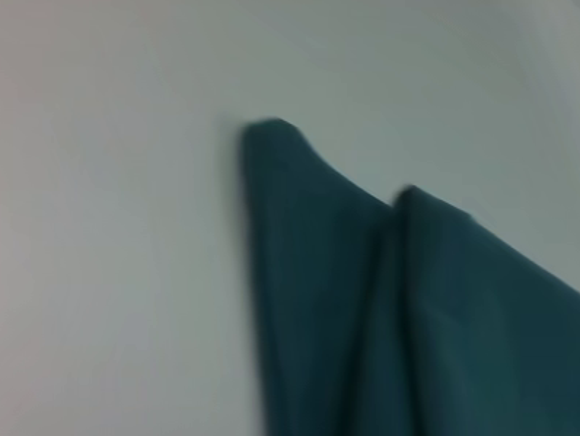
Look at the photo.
The spot at pixel (350,25) appears at a camera distance of 0.487 meters.
Of the spot at pixel (118,60) and the spot at pixel (433,139), the camera is farther from the spot at pixel (433,139).
From the viewpoint of this photo, the spot at pixel (316,89) is 0.402 meters away.
Depth comparison of the spot at pixel (163,12) and the spot at pixel (571,267): the farther is the spot at pixel (571,267).
